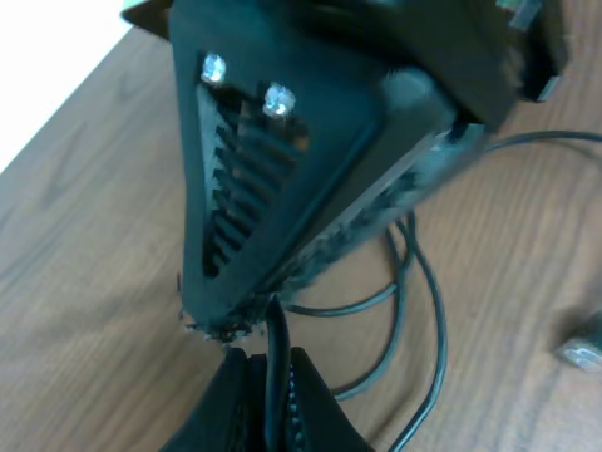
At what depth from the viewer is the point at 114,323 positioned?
0.944 ft

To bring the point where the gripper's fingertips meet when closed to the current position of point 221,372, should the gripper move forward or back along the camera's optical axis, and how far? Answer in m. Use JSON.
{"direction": "back", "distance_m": 0.017}

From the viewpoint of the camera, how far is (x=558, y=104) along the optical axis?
0.29m

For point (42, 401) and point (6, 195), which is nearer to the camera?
point (42, 401)

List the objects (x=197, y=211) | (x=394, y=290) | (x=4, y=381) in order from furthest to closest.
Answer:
(x=4, y=381), (x=394, y=290), (x=197, y=211)

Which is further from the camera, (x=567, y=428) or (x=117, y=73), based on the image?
(x=117, y=73)

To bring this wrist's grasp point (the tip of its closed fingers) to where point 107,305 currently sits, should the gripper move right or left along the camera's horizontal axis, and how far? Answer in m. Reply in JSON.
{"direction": "left", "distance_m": 0.138}

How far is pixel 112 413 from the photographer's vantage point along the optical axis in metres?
0.25

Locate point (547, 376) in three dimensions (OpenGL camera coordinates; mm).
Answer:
(122, -75, -211)

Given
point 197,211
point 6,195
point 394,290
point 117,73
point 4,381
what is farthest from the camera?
point 117,73

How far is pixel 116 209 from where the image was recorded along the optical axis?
34.9 centimetres

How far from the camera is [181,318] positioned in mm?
275

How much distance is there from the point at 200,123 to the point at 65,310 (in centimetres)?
28.3

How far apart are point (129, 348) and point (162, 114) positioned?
0.23m

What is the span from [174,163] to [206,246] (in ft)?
0.93

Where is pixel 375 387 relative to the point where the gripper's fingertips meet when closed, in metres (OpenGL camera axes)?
(0.049, -0.054, -0.132)

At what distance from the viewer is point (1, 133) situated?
1.361ft

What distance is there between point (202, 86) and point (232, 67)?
0.038 ft

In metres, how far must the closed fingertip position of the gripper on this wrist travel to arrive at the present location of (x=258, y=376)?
0.009

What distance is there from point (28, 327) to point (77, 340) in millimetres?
54

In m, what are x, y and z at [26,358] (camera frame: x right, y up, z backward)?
(-0.207, -0.100, -0.290)

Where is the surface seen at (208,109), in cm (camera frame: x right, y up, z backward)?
(-2.0, 2.5, -8.8)

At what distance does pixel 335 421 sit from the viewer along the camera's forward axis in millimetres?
62

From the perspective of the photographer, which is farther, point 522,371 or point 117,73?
point 117,73

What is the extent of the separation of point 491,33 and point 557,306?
0.701 feet

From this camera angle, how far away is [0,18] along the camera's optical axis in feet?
1.26

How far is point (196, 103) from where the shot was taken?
8.8cm
